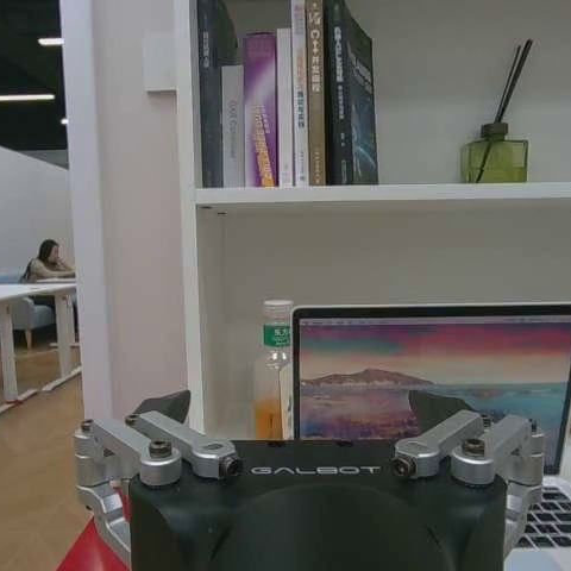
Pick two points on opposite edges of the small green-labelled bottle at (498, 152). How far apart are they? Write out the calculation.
True span ≈ 9.8 cm
Edges: (462, 152), (527, 152)
Span in pixels = 527 − 462 = 65 px
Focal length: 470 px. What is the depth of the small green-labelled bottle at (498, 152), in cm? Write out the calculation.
Depth = focal length × true span / span in pixels = 470 × 9.8 / 65 = 70.9 cm
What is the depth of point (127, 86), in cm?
79.0
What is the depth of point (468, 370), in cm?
48.9
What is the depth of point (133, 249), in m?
0.820
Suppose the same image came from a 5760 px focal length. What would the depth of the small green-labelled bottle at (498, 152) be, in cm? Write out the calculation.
Depth = focal length × true span / span in pixels = 5760 × 9.8 / 65 = 868.4 cm
